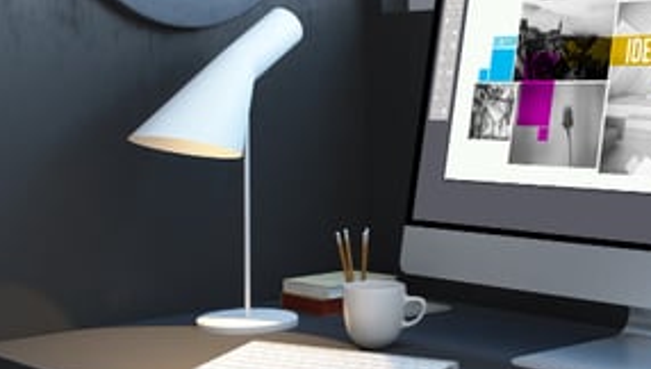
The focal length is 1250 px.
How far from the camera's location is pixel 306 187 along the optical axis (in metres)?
2.08

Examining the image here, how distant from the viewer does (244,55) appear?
178cm

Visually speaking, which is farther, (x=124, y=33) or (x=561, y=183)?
(x=124, y=33)

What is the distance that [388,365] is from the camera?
4.75 ft

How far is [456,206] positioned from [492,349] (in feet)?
0.65

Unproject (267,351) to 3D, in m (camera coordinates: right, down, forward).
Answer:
(-0.07, 0.20, 1.54)

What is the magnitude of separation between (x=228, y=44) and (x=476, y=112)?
1.64 ft

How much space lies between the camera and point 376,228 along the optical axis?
2.15 metres

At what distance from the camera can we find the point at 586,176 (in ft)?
4.91

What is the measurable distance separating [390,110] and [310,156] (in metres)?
0.16

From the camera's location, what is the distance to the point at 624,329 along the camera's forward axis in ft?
5.19

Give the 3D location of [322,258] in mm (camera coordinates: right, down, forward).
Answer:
(-5, 125, 2116)

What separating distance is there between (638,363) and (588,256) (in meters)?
0.14

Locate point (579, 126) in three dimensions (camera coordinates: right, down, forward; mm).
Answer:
(311, -71, 1513)

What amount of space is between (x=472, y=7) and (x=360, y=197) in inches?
22.7

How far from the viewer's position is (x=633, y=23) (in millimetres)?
1469

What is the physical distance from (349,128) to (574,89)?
67 cm

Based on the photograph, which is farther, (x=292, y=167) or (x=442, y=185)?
(x=292, y=167)

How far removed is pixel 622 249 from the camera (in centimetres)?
144

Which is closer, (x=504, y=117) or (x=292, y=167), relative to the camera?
(x=504, y=117)

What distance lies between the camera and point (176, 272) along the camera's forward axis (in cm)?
193
